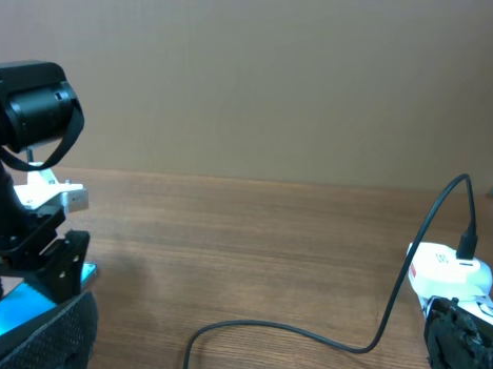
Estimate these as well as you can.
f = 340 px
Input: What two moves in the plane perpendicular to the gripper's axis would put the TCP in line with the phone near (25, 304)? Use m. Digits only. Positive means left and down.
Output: 0.239, 0.177
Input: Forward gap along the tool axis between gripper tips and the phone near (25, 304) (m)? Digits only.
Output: 0.188
